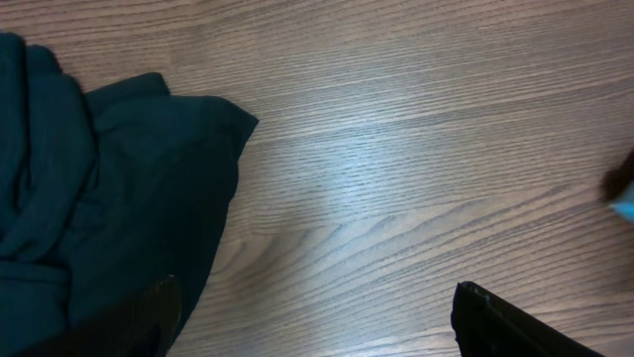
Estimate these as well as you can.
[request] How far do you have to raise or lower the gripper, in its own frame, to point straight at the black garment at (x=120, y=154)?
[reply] It's 3.3 cm down in the gripper's frame.
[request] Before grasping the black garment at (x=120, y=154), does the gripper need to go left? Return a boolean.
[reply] True
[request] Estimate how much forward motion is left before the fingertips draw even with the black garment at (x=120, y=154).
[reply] 19.4 cm in the pointing direction.
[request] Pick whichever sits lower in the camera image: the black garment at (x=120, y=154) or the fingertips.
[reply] In the camera image, the fingertips appear lower than the black garment at (x=120, y=154).
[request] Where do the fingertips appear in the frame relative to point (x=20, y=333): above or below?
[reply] The fingertips appear above point (x=20, y=333) in the frame.
